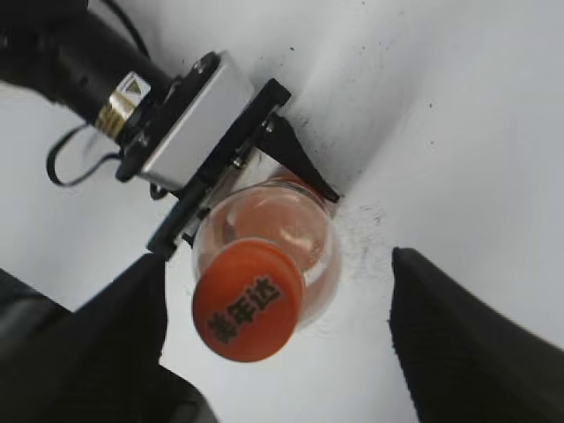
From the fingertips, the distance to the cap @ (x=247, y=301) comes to 15 millimetres.
